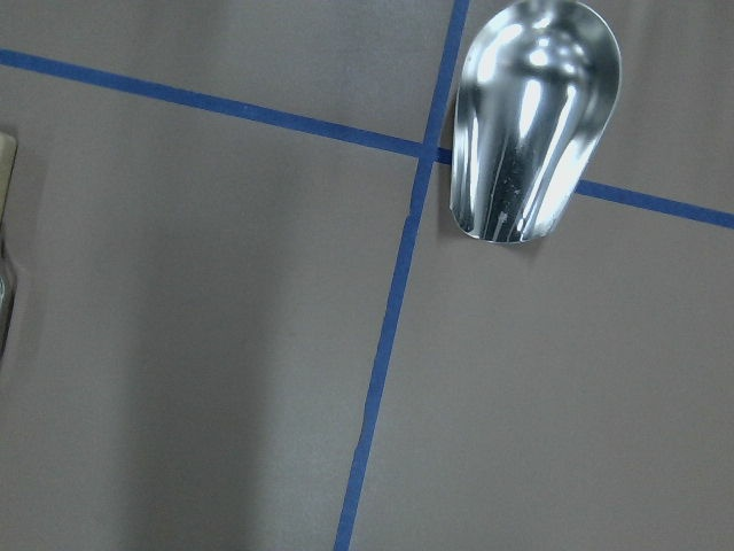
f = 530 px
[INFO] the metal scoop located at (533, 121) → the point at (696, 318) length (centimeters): 18
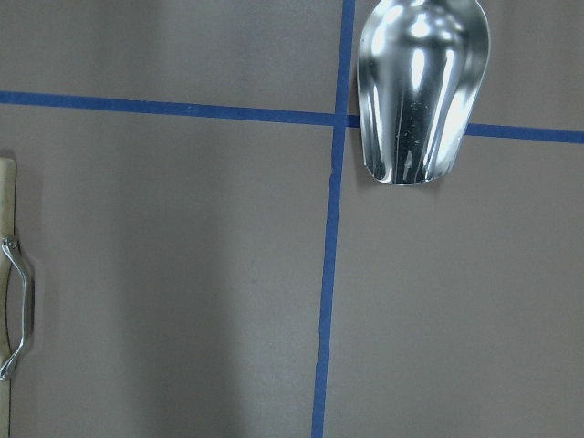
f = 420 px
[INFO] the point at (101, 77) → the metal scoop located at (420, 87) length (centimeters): 25
